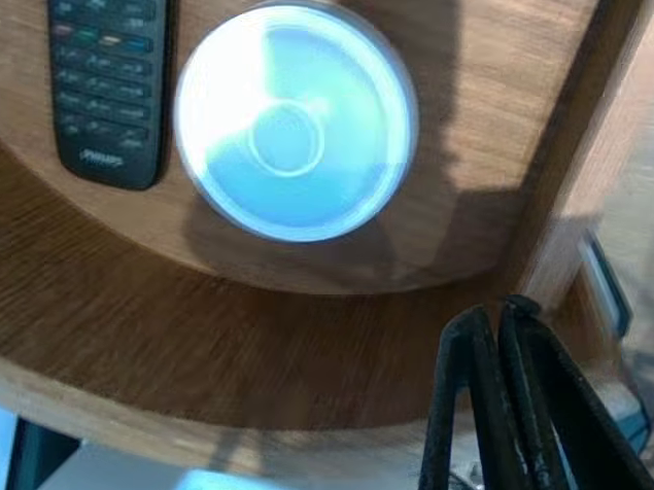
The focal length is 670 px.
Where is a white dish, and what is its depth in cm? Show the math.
Position in the image: (298, 121)
Opposite edges: (208, 33), (383, 207)
Size in the image = √((383 - 208)² + (207 - 33)²) = 247 px
Physical size ≈ 8.1 cm
Depth = focal length × physical size / size in the image = 670 × 8.1 / 247 = 22.0 cm
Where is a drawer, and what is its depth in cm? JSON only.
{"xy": [24, 345], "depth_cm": 23.4}
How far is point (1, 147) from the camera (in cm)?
30.1
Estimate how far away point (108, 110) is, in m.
0.271
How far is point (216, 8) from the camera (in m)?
0.265
